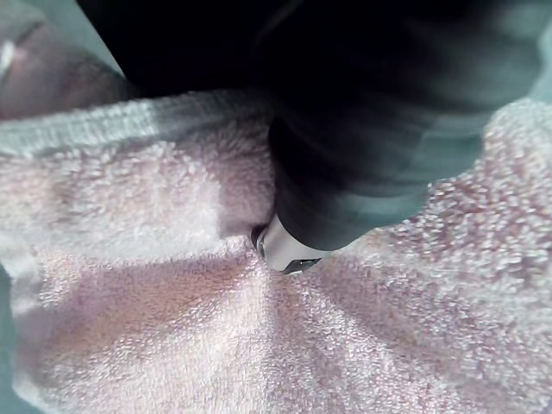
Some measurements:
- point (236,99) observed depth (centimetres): 9
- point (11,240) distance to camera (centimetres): 11
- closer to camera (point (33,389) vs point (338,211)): point (338,211)
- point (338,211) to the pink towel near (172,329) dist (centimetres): 9
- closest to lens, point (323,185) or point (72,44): point (323,185)
